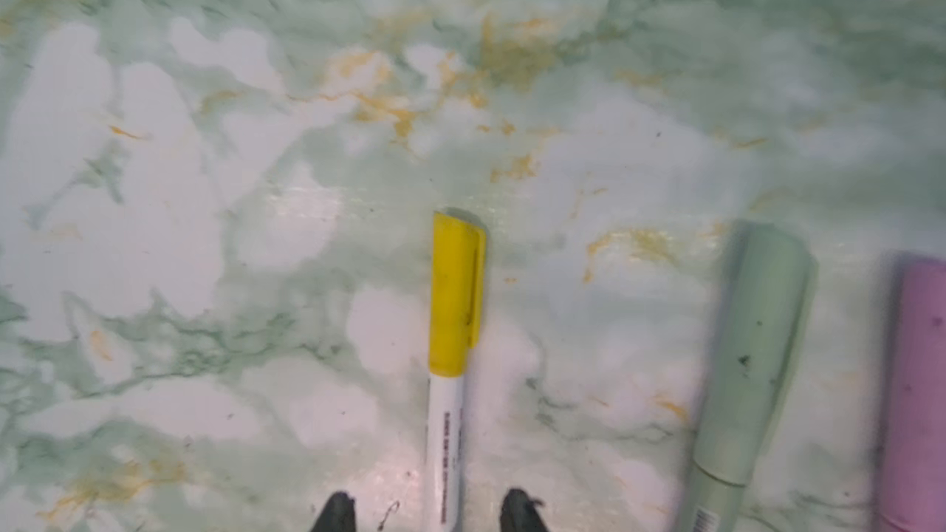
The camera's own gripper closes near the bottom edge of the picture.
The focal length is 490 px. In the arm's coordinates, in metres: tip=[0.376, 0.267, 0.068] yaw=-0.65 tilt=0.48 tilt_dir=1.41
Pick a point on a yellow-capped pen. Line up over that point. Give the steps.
Yellow-capped pen: pixel (447, 418)
Where the gripper would land: (454, 418)
Gap right in the image ≈ -0.001 m
Gap up in the image ≈ 0.000 m
Image right, in the arm's axes = (cos(yaw), sin(yaw)) = (cos(-0.65), sin(-0.65)) = (0.796, -0.605)
Image up, in the arm's axes = (-sin(yaw), cos(yaw)) = (0.605, 0.796)
Move = gap right · image right + gap up · image up = -0.001 · (0.796, -0.605) + 0.000 · (0.605, 0.796) = (-0.001, 0.001) m
Target = tip + move = (0.376, 0.267) + (-0.001, 0.001) = (0.375, 0.268) m
Distance to move = √((-0.001)² + 0.001²) = 0.001 m
Lined up already (within 0.02 m)? 0.001 < 0.02, so yes
